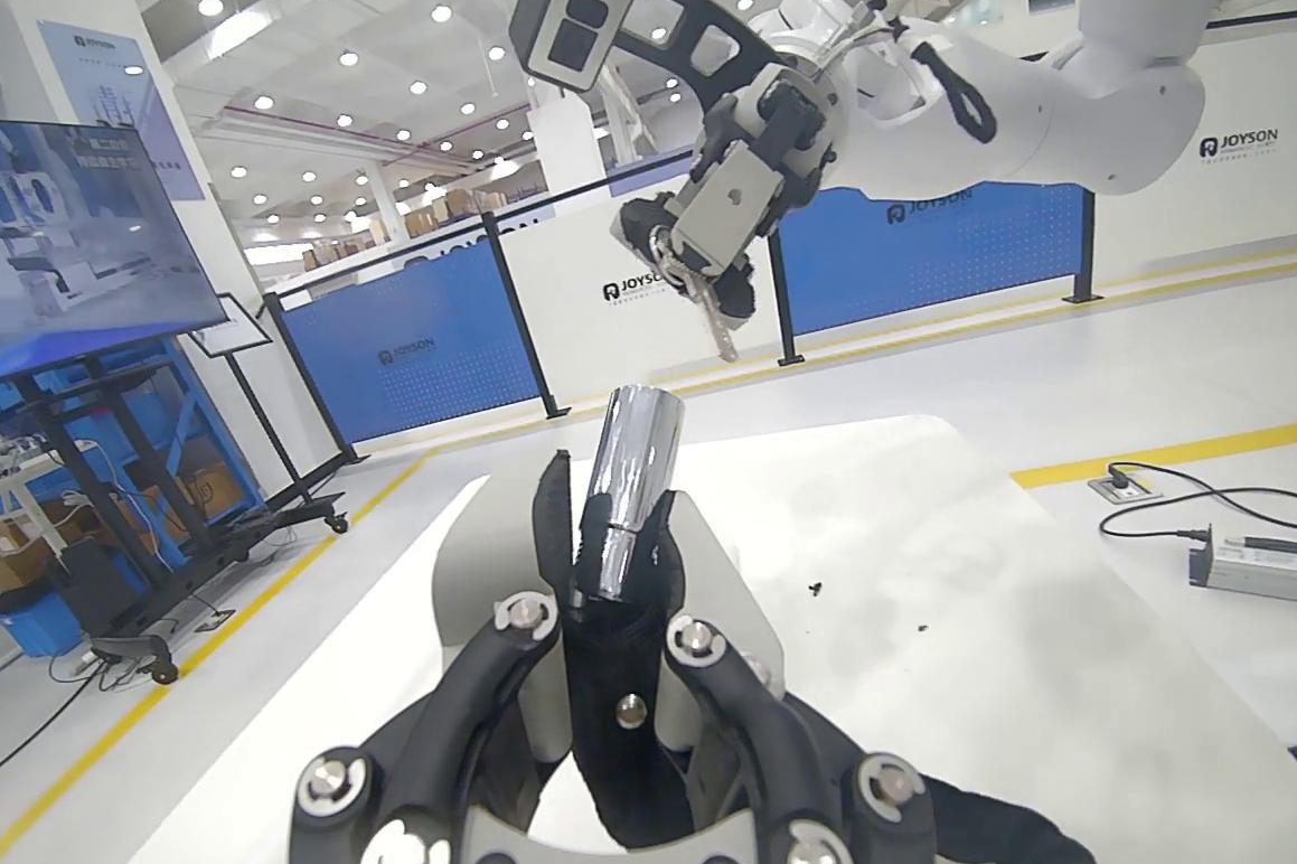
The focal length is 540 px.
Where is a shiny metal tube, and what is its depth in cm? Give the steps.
Pixel: (631, 463)
Edges: (590, 484), (658, 499)
Apparent span = √((658 - 590)² + (499 - 484)²) = 70 px
Actual span ≈ 1.7 cm
Depth = focal length × actual span / apparent span = 540 × 1.7 / 70 = 13.1 cm
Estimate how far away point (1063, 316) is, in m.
2.409
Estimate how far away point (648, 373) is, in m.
3.210
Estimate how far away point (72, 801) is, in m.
1.287
